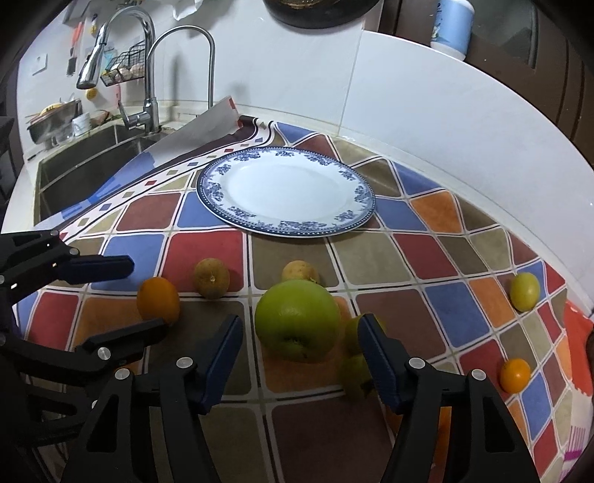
the depth move for the large green apple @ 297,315 to reach the blue-and-white plate @ 277,191, relative to the camera, is farther
In distance from the camera, the orange @ 157,299 compared with the blue-and-white plate @ 277,191 is closer.
The orange @ 157,299 sits, compared with the blue-and-white plate @ 277,191, to the left in the photo.
If the robot picked up the orange @ 157,299, it would carry it to the large green apple by moving it to the right in the frame.
In this shot, the vertical image direction of the large green apple with respect to the blue-and-white plate @ 277,191 is down.
Considering only the image's vertical axis, the way the orange @ 157,299 lies from the blue-and-white plate @ 277,191 is down.
